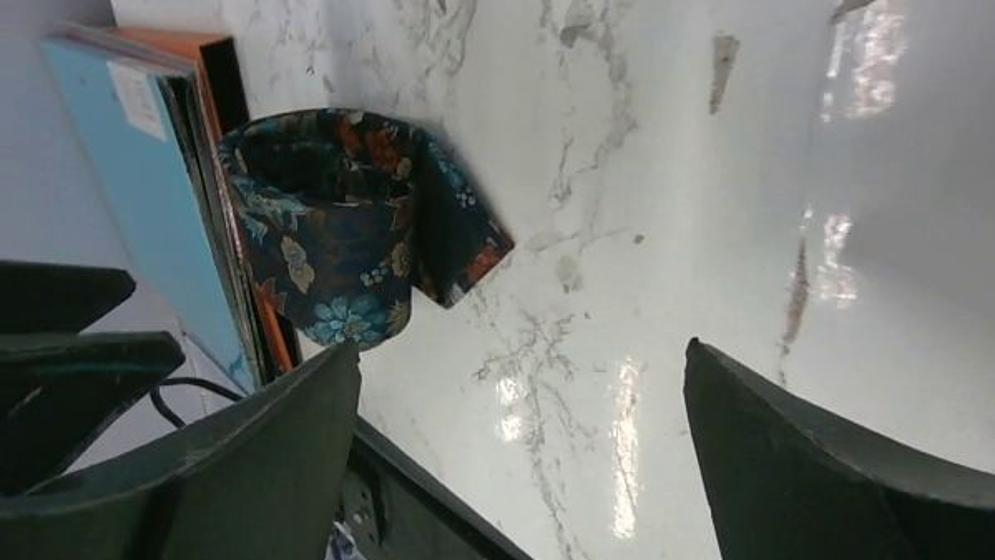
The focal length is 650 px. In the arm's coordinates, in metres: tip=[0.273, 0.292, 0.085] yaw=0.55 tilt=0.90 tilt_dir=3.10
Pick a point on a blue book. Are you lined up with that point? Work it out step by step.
Blue book: at (135, 107)
Where the gripper would land, going straight down: (694, 268)
Error right in the picture ≈ -0.380 m
Error up in the picture ≈ 0.010 m
Picture right, in the arm's axes = (cos(yaw), sin(yaw)) = (cos(0.55), sin(0.55)) = (0.853, 0.523)
Picture up, in the arm's axes = (-sin(yaw), cos(yaw)) = (-0.523, 0.853)
Move = error right × picture right + error up × picture up = -0.380 × (0.853, 0.523) + 0.010 × (-0.523, 0.853) = (-0.329, -0.190) m
Goal = tip + move = (0.273, 0.292) + (-0.329, -0.190) = (-0.056, 0.102) m
Length of the move = √((-0.329)² + (-0.190)²) = 0.380 m
Lined up (within 0.02 m)? 0.380 ≥ 0.02, so no
